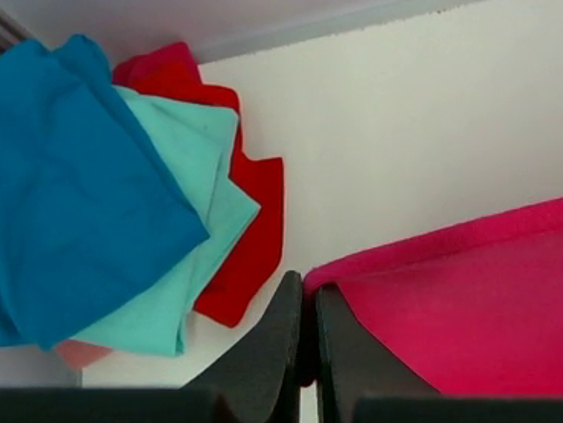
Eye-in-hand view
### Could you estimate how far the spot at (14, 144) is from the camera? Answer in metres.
Depth: 0.44 metres.

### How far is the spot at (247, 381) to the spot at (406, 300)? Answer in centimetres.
About 7 centimetres, straight-line.

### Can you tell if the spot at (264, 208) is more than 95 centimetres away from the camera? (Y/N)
N

